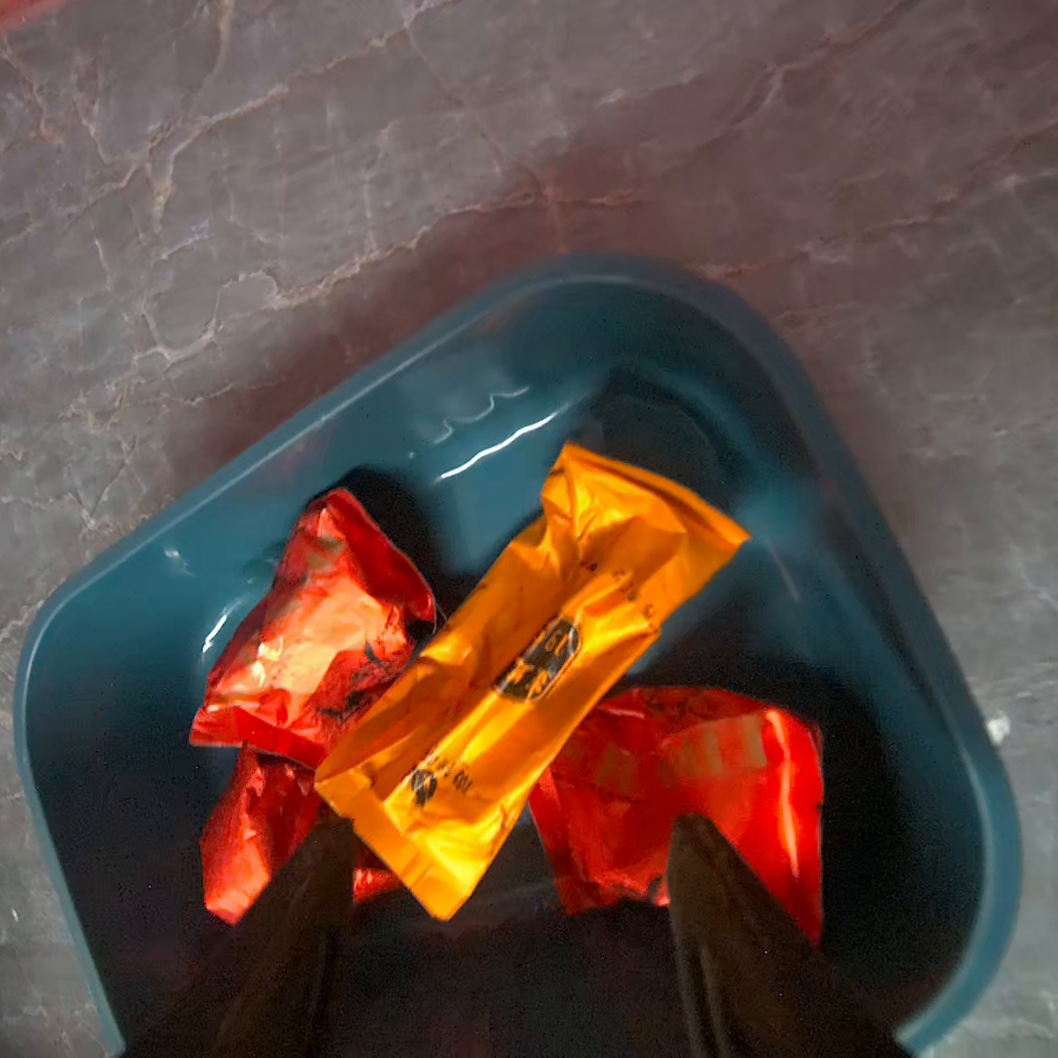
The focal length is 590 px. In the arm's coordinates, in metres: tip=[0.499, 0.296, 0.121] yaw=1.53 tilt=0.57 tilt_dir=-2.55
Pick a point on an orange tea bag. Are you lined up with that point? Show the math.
Orange tea bag: at (435, 769)
Spot straight below the gripper: (599, 716)
Gap right in the image: about -0.034 m
Gap up in the image: about -0.007 m
Image right, in the arm's axes = (cos(yaw), sin(yaw)) = (cos(1.53), sin(1.53)) = (0.041, 0.999)
Image up, in the arm's axes = (-sin(yaw), cos(yaw)) = (-0.999, 0.041)
Move = gap right * image right + gap up * image up = -0.034 * (0.041, 0.999) + (-0.007) * (-0.999, 0.041) = (0.006, -0.034) m
Goal = tip + move = (0.499, 0.296) + (0.006, -0.034) = (0.505, 0.262) m
Distance to move = sqrt(0.006^2 + (-0.034)^2) = 0.035 m
Lined up (within 0.02 m)? 0.035 >= 0.02, so no
